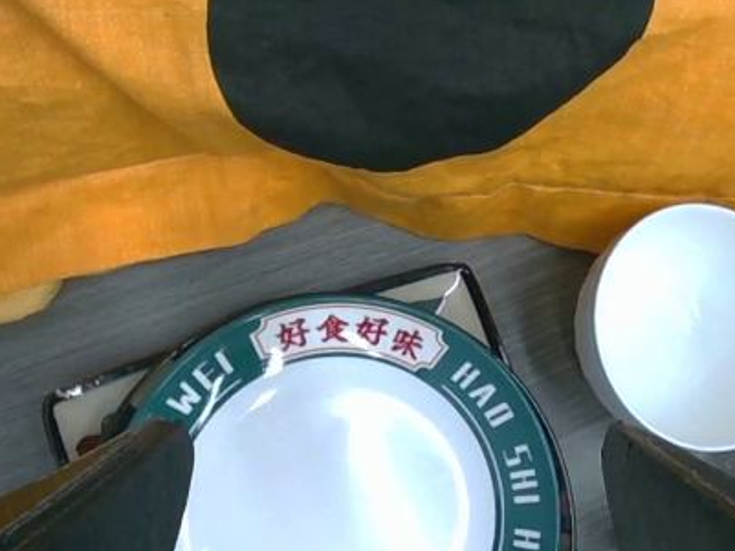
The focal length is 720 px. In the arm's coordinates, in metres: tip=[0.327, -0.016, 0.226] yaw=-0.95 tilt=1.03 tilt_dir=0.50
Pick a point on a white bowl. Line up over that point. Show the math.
White bowl: pixel (695, 335)
Going straight down, the gripper lands at: (315, 443)
Error right in the image ~ 0.203 m
Error up in the image ~ 0.058 m
Image right, in the arm's axes = (cos(yaw), sin(yaw)) = (cos(-0.95), sin(-0.95)) = (0.582, -0.813)
Image up, in the arm's axes = (-sin(yaw), cos(yaw)) = (0.813, 0.582)
Move = error right * image right + error up * image up = 0.203 * (0.582, -0.813) + 0.058 * (0.813, 0.582) = (0.165, -0.131) m
New position = tip + move = (0.327, -0.016) + (0.165, -0.131) = (0.492, -0.147) m
Length of the move = sqrt(0.165**2 + (-0.131)**2) = 0.211 m
Lined up before moving (within 0.02 m)? 0.211 >= 0.02, so no
